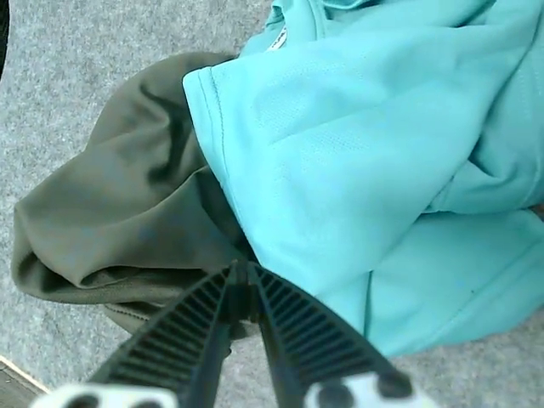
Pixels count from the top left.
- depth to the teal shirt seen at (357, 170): 17.6 centimetres
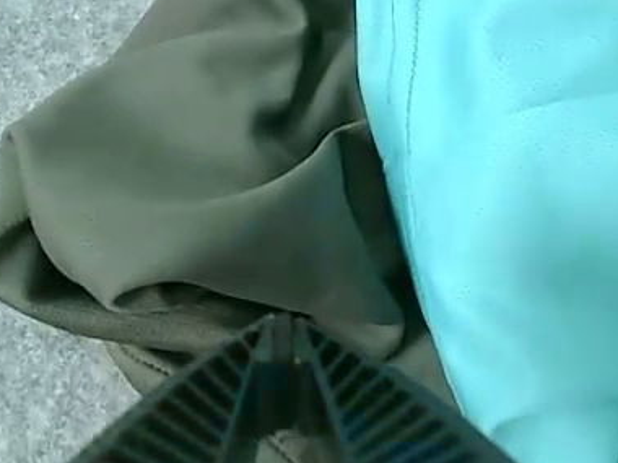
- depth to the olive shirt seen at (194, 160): 19.7 centimetres
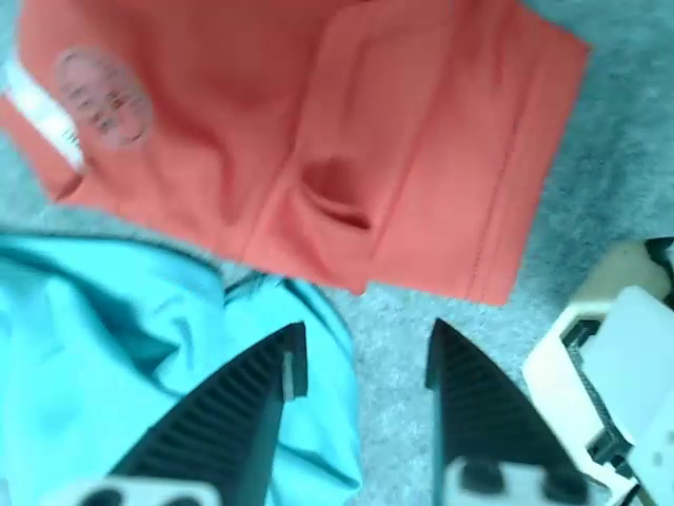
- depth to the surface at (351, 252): 19.4 centimetres
